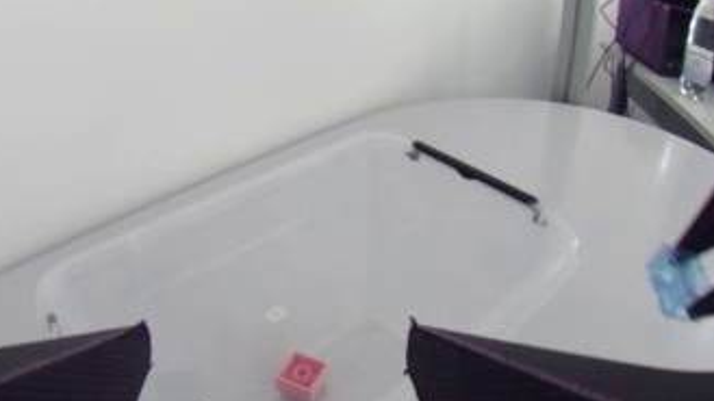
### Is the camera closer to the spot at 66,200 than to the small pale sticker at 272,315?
No

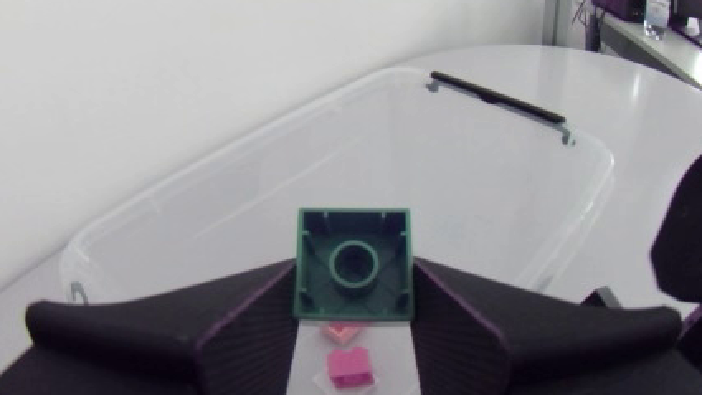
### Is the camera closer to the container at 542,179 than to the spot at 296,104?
Yes

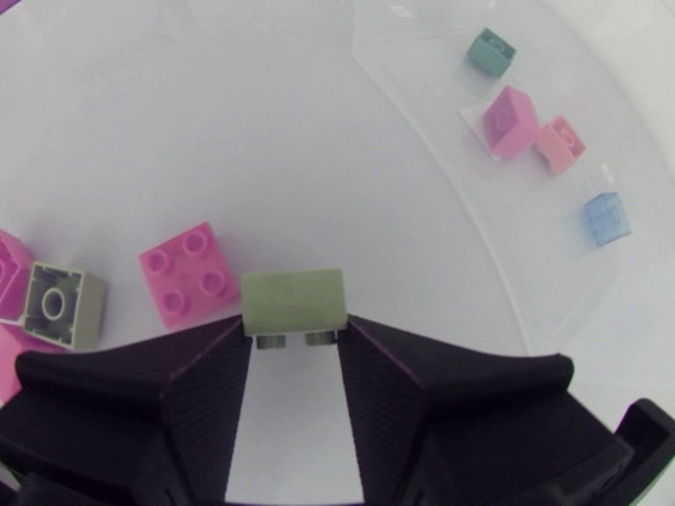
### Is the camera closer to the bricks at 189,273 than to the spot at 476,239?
Yes

